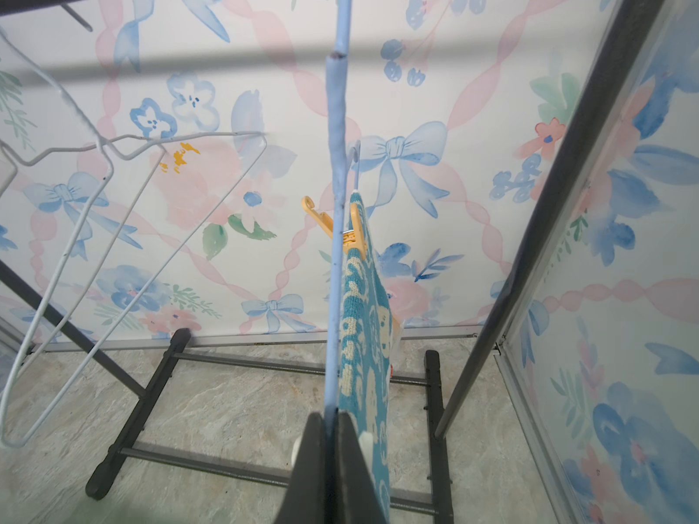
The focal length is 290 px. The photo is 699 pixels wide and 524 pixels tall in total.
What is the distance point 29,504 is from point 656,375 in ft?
3.12

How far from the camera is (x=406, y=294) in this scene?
63.9cm

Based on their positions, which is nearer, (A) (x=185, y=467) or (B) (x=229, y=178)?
(B) (x=229, y=178)

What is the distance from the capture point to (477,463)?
19.47 inches

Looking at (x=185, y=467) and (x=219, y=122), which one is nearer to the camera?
(x=219, y=122)

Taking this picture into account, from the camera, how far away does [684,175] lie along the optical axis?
0.31m

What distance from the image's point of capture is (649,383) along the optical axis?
355 millimetres

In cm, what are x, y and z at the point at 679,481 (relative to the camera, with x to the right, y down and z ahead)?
(34.8, 21.6, 32.7)

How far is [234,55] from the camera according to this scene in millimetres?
370

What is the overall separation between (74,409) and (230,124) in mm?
655

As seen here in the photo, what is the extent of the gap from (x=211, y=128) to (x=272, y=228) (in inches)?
6.97

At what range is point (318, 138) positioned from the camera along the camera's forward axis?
43.6cm

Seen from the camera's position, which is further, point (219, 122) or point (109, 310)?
point (109, 310)

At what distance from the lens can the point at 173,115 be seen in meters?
0.41

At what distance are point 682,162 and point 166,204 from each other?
68.0 centimetres

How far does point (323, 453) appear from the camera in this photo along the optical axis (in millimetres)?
75

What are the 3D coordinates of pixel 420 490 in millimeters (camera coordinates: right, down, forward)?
(111, 339, 471)
